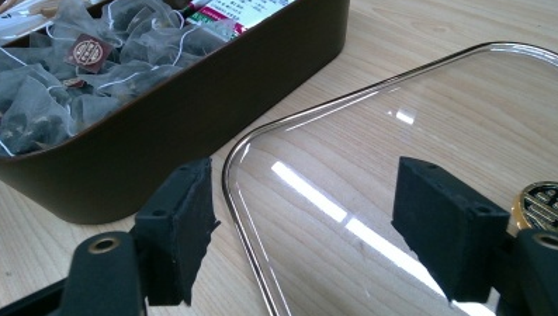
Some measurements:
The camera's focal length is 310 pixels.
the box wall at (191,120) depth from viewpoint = 16 centimetres
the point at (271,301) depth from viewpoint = 14 centimetres
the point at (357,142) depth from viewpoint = 19 centimetres
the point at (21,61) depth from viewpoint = 17 centimetres
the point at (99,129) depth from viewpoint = 12 centimetres
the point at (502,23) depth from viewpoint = 25 centimetres
